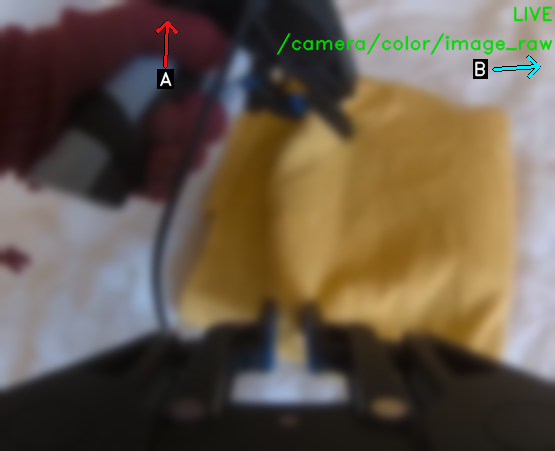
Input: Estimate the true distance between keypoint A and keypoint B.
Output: around 0.425 m
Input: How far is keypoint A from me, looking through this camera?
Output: around 0.127 m
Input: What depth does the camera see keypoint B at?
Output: around 0.297 m
